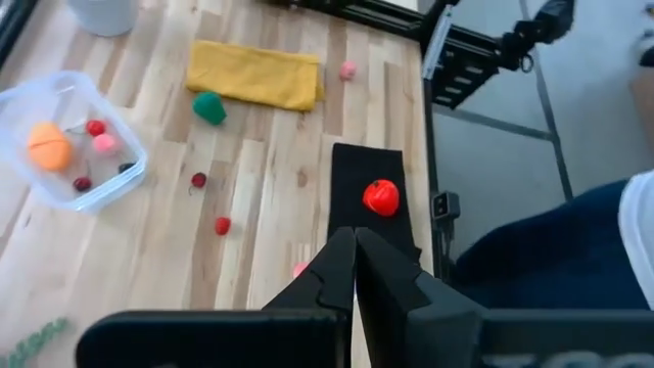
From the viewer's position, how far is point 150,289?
452 millimetres

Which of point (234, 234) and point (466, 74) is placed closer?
point (234, 234)

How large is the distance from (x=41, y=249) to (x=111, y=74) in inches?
11.36

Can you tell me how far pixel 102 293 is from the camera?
43.4 cm

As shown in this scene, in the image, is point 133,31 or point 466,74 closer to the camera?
point 133,31

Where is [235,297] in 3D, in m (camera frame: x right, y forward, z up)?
(-0.136, 0.481, -0.162)

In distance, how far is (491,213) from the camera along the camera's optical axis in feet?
5.880

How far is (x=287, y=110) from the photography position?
0.614m

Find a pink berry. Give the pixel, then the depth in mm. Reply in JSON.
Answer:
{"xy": [103, 143], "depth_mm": 470}

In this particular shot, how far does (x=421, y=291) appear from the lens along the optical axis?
0.210ft

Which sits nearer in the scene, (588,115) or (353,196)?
(353,196)

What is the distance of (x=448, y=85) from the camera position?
2.972ft

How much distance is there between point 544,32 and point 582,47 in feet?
8.544

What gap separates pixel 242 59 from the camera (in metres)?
0.613

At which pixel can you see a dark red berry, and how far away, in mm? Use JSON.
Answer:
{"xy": [83, 184], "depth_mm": 455}

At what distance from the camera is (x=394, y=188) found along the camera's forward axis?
1.833ft

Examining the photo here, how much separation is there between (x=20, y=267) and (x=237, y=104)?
0.378 metres

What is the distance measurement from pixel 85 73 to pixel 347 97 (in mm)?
451

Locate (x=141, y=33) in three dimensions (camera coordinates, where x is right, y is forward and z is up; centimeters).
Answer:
(-33.0, 57.8, 27.1)
